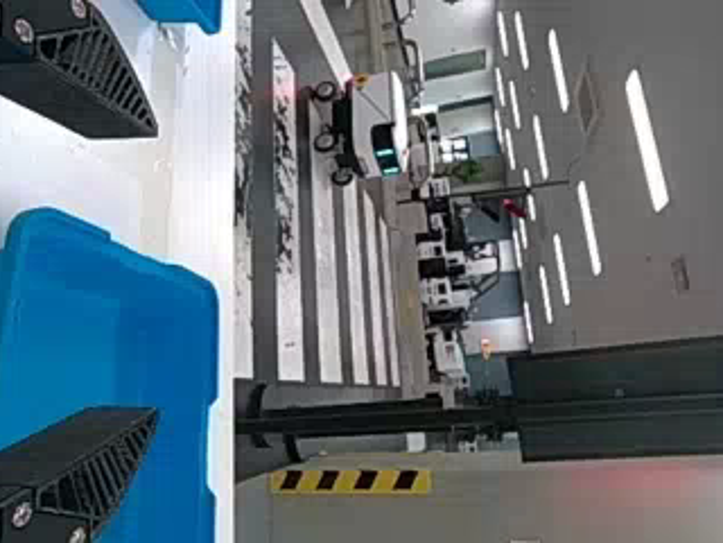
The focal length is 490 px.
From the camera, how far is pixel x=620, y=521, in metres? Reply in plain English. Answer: The estimated depth of pixel x=620, y=521 from the camera is 2.054 m.
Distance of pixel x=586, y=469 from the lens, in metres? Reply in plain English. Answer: The distance from the camera to pixel x=586, y=469 is 2.149 m.
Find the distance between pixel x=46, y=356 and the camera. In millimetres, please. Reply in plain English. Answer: Looking through the camera, pixel x=46, y=356 is about 390 mm away.
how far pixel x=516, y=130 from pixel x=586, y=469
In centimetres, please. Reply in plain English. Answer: The real-world distance between pixel x=516, y=130 and pixel x=586, y=469 is approximately 629.1 cm.
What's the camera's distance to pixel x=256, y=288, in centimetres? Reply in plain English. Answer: Seen from the camera, pixel x=256, y=288 lies at a depth of 252.8 cm.
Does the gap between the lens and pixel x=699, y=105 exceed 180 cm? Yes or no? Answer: Yes
